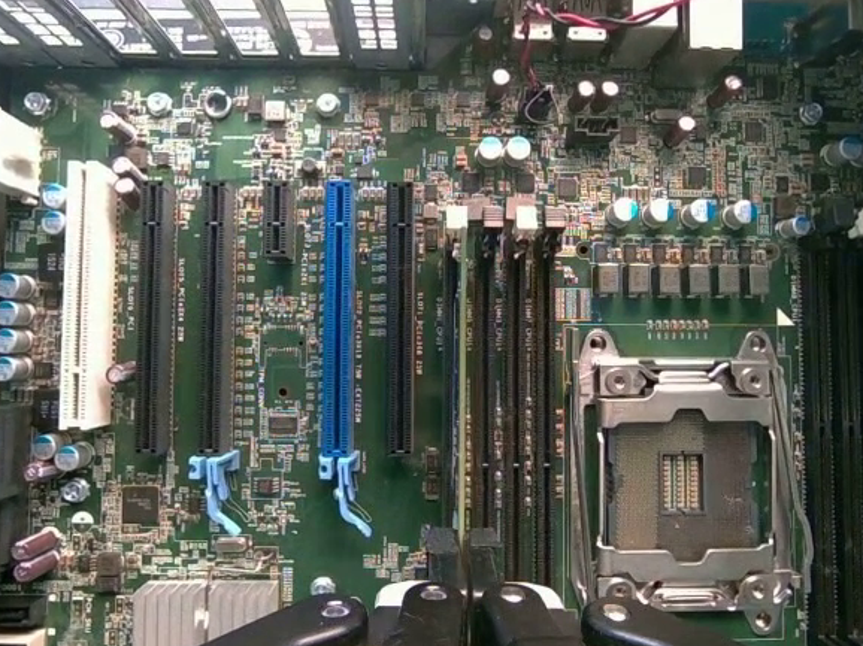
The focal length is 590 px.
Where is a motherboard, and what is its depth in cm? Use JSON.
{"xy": [379, 309], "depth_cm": 20.4}
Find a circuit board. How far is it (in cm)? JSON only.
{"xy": [402, 127], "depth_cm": 20.7}
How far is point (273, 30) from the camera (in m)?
0.184
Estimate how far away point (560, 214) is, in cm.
18.8
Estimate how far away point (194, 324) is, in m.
0.202
